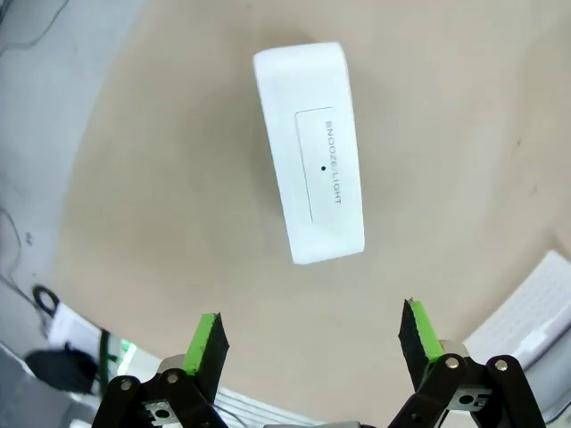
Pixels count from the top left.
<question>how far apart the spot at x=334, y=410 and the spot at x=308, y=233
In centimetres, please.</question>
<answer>34.4 centimetres.</answer>
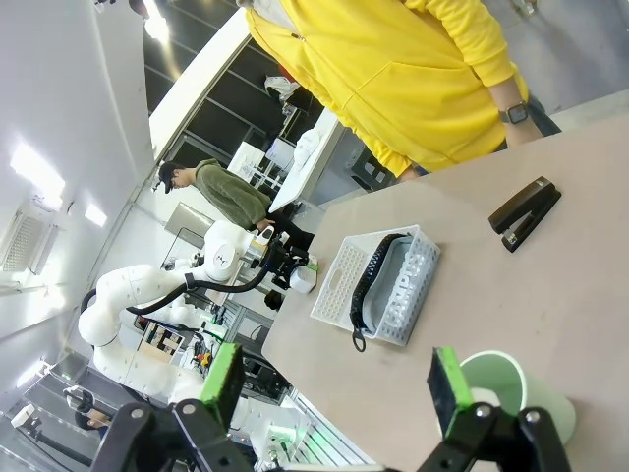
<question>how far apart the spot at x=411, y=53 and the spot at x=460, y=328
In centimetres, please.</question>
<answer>51.2 centimetres.</answer>
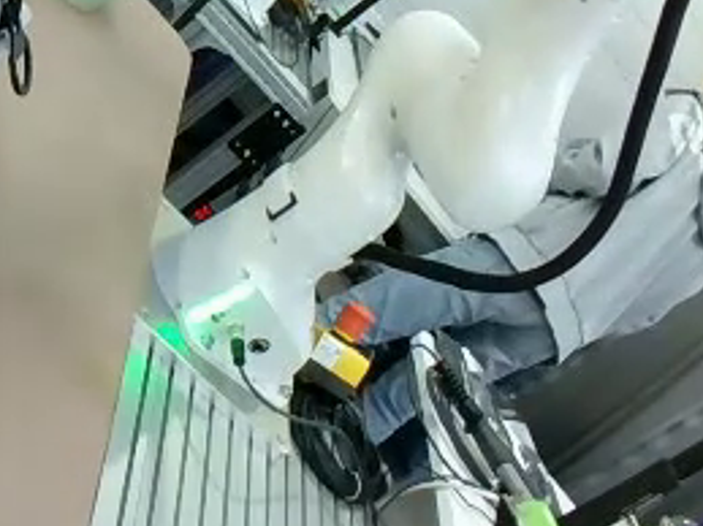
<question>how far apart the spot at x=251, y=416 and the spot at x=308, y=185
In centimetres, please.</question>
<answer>26.8 centimetres.</answer>
